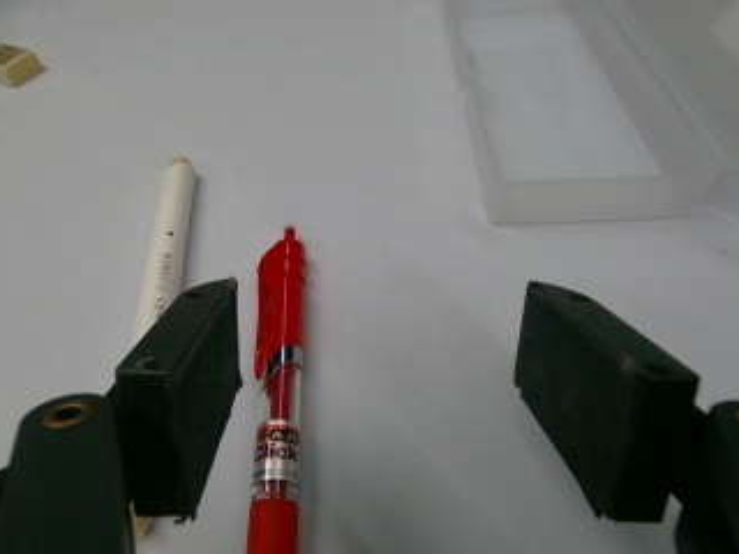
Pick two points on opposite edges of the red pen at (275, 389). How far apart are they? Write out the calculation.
Real size ≈ 1.0 cm
Edge pixels: (261, 389), (298, 391)
Size in pixels = sqrt((298 - 261)^2 + (391 - 389)^2) = 37 px
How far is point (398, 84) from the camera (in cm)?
25.1
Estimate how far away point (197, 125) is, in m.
0.25
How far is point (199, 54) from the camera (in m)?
0.30
